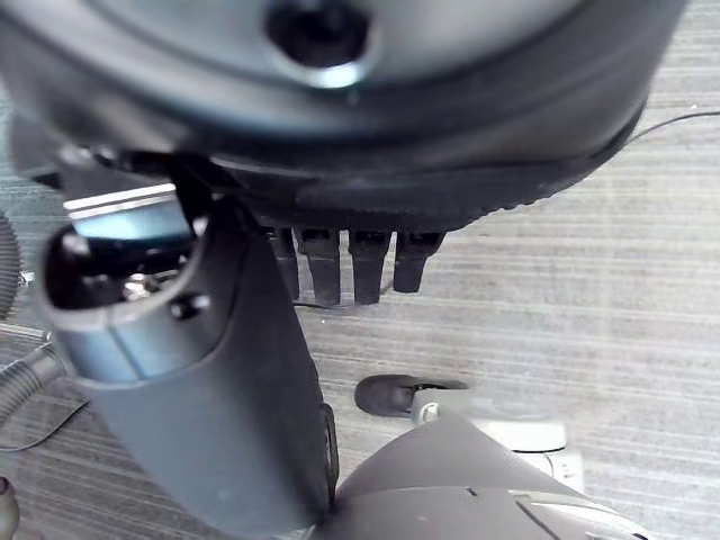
Q1. If I drew a straight line from the spot at (426, 288) to the spot at (420, 476), how long would it be (centimetres)? Roughly is fine. Tell me briefly.
A1. My estimate is 48 centimetres.

Q2. What is the depth value of the spot at (668, 389) (centimetres)? Roughly is fine. Tell me briefly.
A2. 51 centimetres from the camera.

Q3. Which is more close to camera, the spot at (420, 476) or the spot at (398, 244)? Tell me briefly.
A3. Closer: the spot at (398, 244)

Q4. Please verify whether the lens is less than 200 centimetres from the spot at (426, 288). (yes/no)
A4. Yes

Q5. Would the spot at (295, 444) be farther from the viewpoint than the spot at (595, 190)? (yes/no)
A5. No

Q6. Compute the depth of the spot at (181, 523) in camera coordinates. Report lengths in centimetres. Roughly is fine. Tell me briefly.
A6. It's about 68 centimetres away.

Q7. Tell me how far it is between the spot at (595, 190) and the spot at (668, 389). Report lengths in centimetres. Roughly is fine. Tell me briefly.
A7. Close to 33 centimetres.

